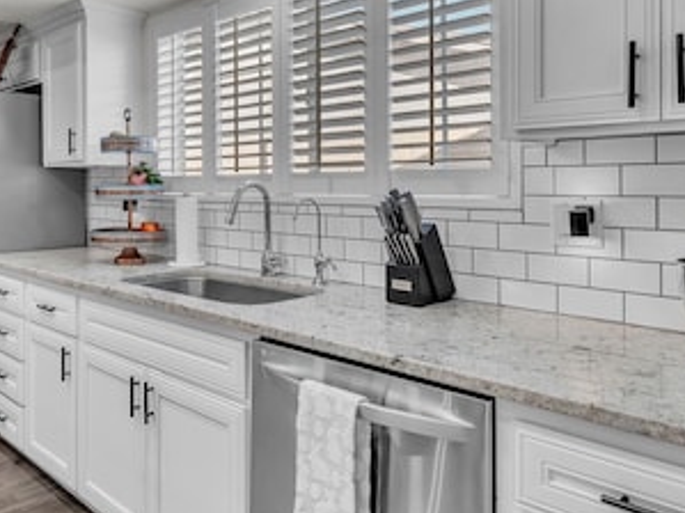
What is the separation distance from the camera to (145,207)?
3.31m

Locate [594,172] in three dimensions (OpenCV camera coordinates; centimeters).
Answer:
(67, -24, 184)

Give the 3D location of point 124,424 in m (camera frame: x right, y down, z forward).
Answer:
(-0.76, 0.58, 2.19)

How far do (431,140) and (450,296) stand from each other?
1.67 ft

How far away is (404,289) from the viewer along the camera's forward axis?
201 centimetres

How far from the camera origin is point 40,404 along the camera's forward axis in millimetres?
2635

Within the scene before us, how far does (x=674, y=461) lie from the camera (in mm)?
1151

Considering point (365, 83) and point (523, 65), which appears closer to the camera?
point (523, 65)

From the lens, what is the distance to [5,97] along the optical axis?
308cm

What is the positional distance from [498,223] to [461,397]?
0.81 meters

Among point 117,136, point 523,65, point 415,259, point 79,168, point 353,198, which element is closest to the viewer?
point 523,65

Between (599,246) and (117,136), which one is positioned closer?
(599,246)

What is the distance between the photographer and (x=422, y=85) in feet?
7.03

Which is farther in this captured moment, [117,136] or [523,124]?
[117,136]

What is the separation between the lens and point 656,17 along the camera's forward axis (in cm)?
140

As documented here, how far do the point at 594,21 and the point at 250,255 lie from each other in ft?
5.65

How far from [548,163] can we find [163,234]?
6.14ft

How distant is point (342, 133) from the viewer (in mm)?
2377

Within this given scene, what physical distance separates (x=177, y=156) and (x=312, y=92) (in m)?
0.94

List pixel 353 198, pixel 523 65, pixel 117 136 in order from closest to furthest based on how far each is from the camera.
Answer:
pixel 523 65 → pixel 353 198 → pixel 117 136

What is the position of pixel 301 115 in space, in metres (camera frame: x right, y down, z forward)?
(-0.17, -0.57, 2.50)

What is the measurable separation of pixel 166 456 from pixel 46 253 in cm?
172

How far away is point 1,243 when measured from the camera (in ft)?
10.3
